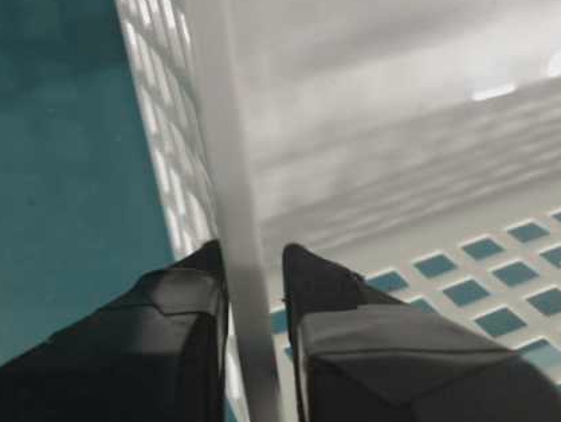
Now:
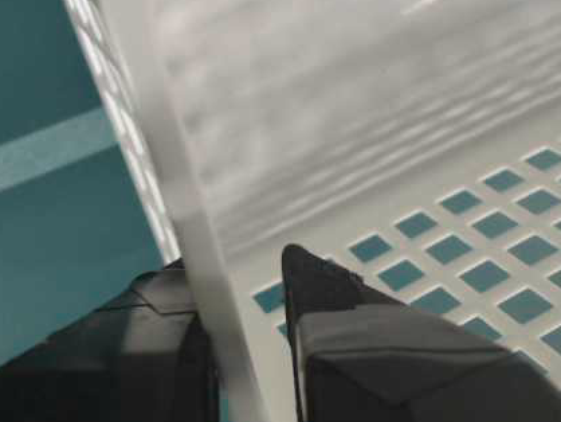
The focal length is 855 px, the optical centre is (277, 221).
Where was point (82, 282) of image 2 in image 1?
out of view
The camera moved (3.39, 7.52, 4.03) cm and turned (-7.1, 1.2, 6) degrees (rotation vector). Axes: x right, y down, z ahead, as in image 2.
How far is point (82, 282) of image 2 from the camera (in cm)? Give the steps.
Same point in image 1: out of view, so can't triangulate
Depth by eye ~ 24.2 cm
